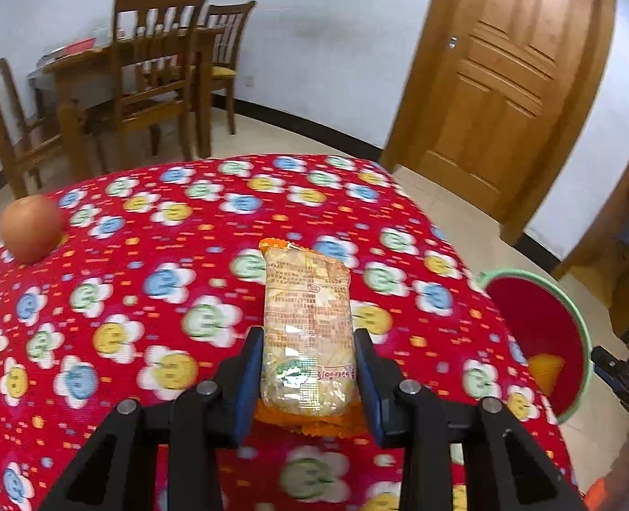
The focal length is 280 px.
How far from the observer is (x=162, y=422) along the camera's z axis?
0.201 ft

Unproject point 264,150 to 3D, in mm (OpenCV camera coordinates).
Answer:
(-299, -630, 1565)

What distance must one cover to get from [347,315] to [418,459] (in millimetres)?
73

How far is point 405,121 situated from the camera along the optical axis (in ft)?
4.621

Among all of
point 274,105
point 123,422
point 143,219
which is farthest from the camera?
point 274,105

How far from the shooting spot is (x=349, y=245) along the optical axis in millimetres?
257

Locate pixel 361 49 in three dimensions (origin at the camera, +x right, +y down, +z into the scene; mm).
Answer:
(270, -1181, 1258)

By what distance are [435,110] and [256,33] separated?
1.329 meters

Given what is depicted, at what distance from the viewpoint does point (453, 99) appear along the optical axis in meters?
1.314

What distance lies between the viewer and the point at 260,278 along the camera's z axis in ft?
0.694

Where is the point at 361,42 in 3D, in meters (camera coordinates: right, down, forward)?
(0.266, -1.221, 1.227)

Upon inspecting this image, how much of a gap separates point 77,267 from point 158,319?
109 millimetres

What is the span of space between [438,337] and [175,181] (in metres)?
0.311

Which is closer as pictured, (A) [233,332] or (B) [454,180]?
(A) [233,332]

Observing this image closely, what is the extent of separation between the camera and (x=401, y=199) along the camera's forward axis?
33.8cm

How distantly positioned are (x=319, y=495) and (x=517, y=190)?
6.120 ft

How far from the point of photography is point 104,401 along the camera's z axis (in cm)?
12.0

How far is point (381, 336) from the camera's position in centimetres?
19.3

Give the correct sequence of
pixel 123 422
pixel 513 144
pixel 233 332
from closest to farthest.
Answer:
1. pixel 123 422
2. pixel 233 332
3. pixel 513 144

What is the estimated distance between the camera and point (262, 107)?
5.993 feet

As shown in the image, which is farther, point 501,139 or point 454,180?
point 454,180

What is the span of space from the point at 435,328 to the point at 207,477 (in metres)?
0.203
